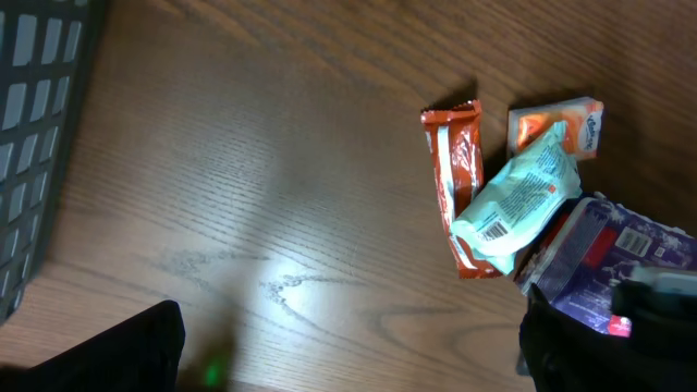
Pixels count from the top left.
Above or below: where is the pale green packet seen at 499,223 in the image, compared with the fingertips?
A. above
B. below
A. above

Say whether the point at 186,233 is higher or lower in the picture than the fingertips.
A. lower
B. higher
B. higher

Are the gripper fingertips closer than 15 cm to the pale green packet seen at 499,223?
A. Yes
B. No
B. No

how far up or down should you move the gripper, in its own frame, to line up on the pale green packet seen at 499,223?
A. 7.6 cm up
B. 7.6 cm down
B. 7.6 cm down

